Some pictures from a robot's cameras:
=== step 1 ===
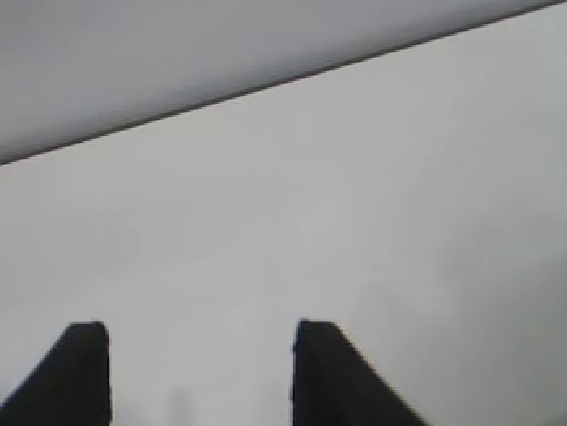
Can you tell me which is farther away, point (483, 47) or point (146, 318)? Point (483, 47).
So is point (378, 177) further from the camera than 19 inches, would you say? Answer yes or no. No.
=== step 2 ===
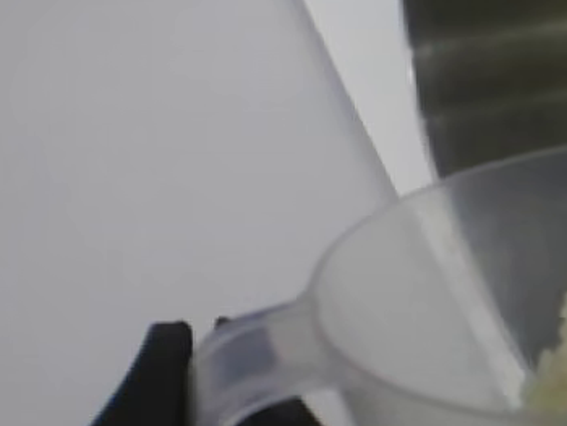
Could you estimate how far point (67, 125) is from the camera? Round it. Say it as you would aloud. Twenty inches.
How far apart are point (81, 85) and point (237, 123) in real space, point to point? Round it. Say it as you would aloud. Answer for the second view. Four inches.
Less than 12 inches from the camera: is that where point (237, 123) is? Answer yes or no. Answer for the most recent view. No.
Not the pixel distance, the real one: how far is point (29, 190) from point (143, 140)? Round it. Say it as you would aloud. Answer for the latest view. Three inches.
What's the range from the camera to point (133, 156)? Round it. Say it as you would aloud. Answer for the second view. Twenty inches.
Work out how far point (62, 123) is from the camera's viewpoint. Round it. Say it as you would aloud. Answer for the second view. Twenty inches.
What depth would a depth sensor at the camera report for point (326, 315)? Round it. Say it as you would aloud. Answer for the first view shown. Thirteen inches.
